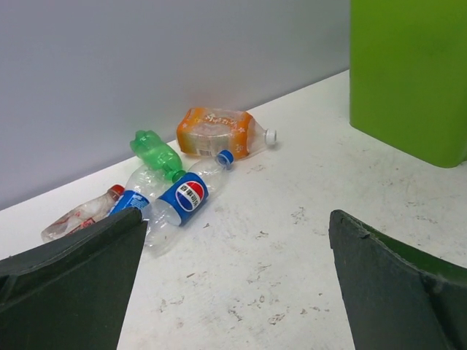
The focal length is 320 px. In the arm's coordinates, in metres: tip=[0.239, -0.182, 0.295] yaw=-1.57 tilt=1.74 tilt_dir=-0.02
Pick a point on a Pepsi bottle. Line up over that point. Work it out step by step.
Pepsi bottle: pixel (182, 199)
Where the gripper would land: below the picture
Error right in the picture ≈ -0.132 m
Error up in the picture ≈ 0.259 m
Picture right, in the arm's axes = (cos(yaw), sin(yaw)) = (cos(-1.57), sin(-1.57)) = (0.001, -1.000)
Picture up, in the arm's axes = (-sin(yaw), cos(yaw)) = (1.000, 0.001)
Move = error right × picture right + error up × picture up = -0.132 × (0.001, -1.000) + 0.259 × (1.000, 0.001) = (0.259, 0.132) m
Target = tip + move = (0.239, -0.182) + (0.259, 0.132) = (0.498, -0.050) m
Length of the move = √(0.259² + 0.132²) = 0.291 m
Lined up already (within 0.02 m)? 0.291 ≥ 0.02, so no
